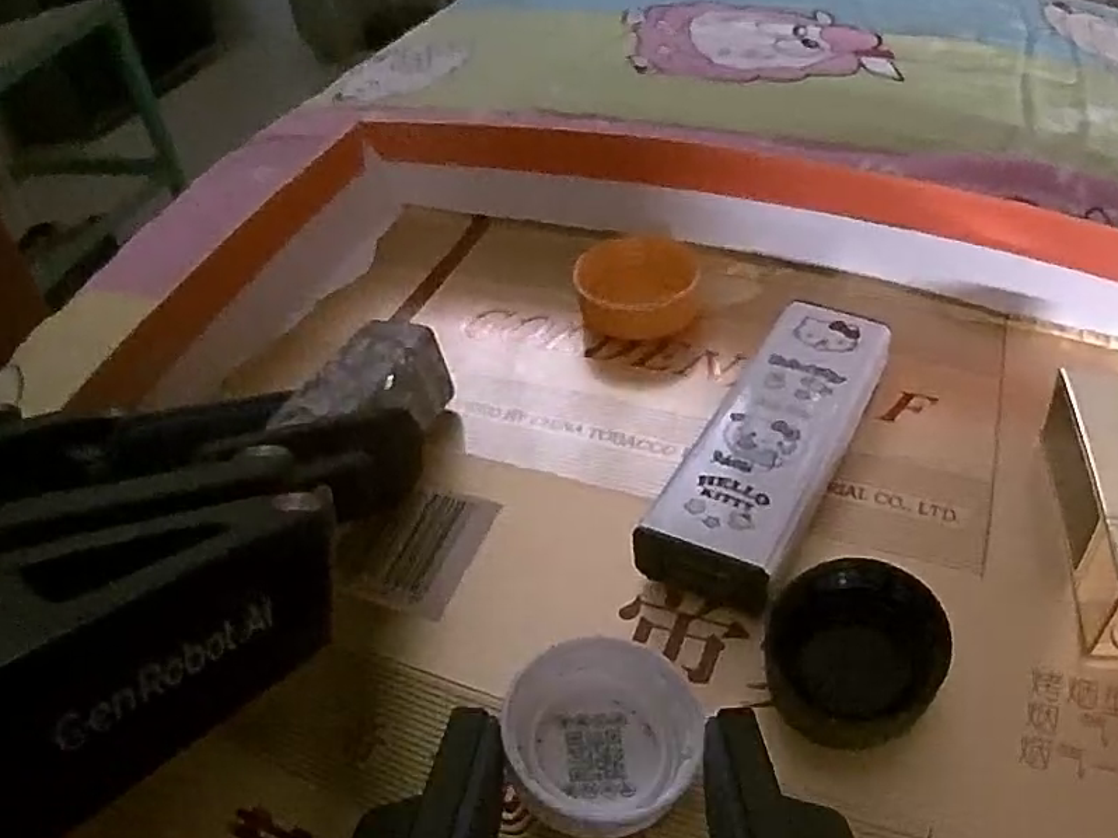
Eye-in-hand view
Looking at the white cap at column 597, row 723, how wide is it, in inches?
about 1.2 in

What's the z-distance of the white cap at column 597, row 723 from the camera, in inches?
about 5.0 in

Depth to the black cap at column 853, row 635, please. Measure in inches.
about 5.2 in

